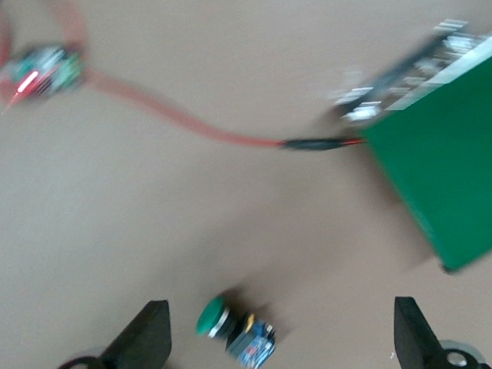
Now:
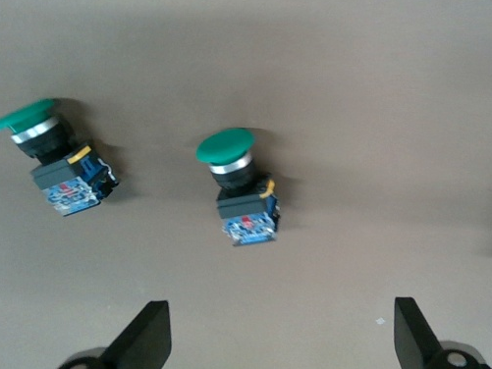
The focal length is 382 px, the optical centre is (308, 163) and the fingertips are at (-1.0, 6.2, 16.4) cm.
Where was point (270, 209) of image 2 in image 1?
[261, 332]
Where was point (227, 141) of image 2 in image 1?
[209, 312]
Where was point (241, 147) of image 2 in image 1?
[216, 310]
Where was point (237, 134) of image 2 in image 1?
[212, 304]
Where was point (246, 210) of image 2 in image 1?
[246, 343]
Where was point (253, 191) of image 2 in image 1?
[241, 329]
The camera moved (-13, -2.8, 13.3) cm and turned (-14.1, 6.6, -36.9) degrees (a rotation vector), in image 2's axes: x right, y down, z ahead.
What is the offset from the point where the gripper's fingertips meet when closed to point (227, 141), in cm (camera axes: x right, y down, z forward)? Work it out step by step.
In image 1: (209, 312)
Lens distortion: small
Corrected for the turn = (209, 312) rotated by (14.1, -6.6, 36.9) degrees = (126, 120)
Shift in x = 126 - 227 = -101 px
Pixels from centre = 126 - 308 = -182 px
Depth = (focal length * move right - pixels from centre * move ahead) / shift = (382 * (-13) - (-182) * 13.3) / (-101) = (-4966 - (-2420.6)) / (-101) = -2545.4 / (-101) = 25.2 cm
Right of the camera = (x - centre x) * depth / focal length = (227 - 308) * 25.2 / 382 = -5.3 cm
Down from the camera = (y - centre y) * depth / focal length = (141 - 163) * 25.2 / 382 = -1.5 cm
From the fingertips = (right, down, depth) - fingertips = (-5.3, -1.5, 25.2) - (-1.0, 6.2, 16.4) = (-4.3, -7.7, 8.8) cm
Between the fingers? no
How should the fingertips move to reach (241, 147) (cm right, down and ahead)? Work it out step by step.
In image 1: (216, 310)
Lens distortion: small
Corrected for the turn = (216, 310) rotated by (14.1, -6.6, 36.9) degrees = (133, 123)
Shift in x = 133 - 241 = -108 px
Pixels from centre = 133 - 308 = -175 px
Depth = (focal length * move right - pixels from centre * move ahead) / shift = (382 * (-13) - (-175) * 13.3) / (-108) = (-4966 - (-2327.5)) / (-108) = -2638.5 / (-108) = 24.4 cm
Right of the camera = (x - centre x) * depth / focal length = (241 - 308) * 24.4 / 382 = -4.3 cm
Down from the camera = (y - centre y) * depth / focal length = (147 - 163) * 24.4 / 382 = -1.0 cm
From the fingertips = (right, down, depth) - fingertips = (-4.3, -1.0, 24.4) - (-1.0, 6.2, 16.4) = (-3.3, -7.2, 8.0) cm
Between the fingers? no
